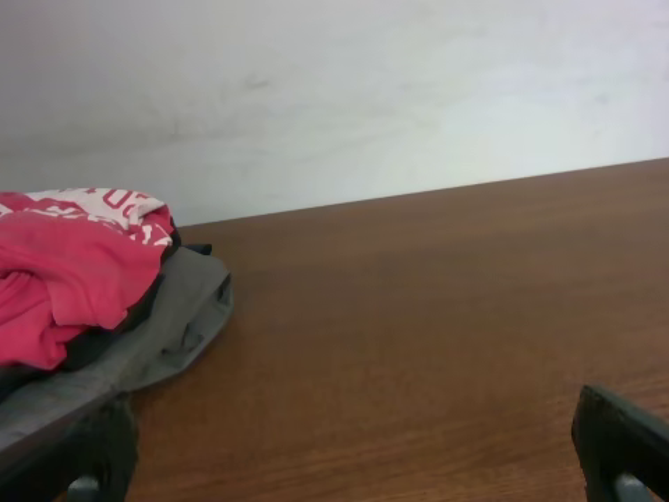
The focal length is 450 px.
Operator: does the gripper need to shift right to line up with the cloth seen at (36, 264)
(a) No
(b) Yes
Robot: (a)
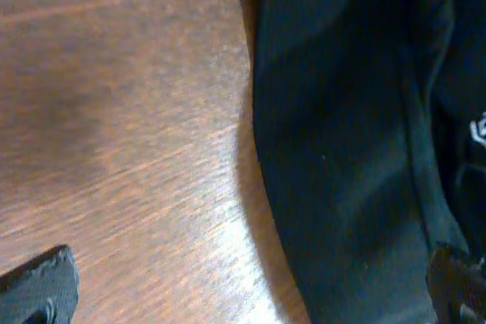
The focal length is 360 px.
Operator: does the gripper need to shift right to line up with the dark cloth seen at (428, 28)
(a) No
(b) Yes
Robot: (b)
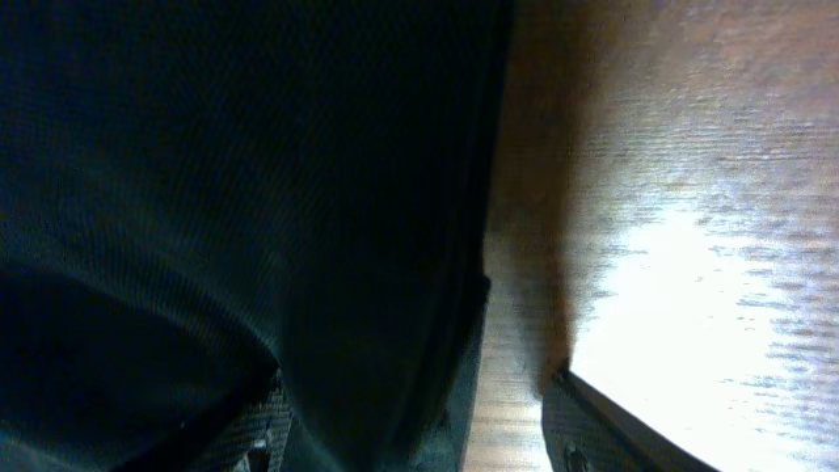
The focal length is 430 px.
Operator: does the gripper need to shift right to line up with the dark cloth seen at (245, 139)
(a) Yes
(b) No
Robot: (b)
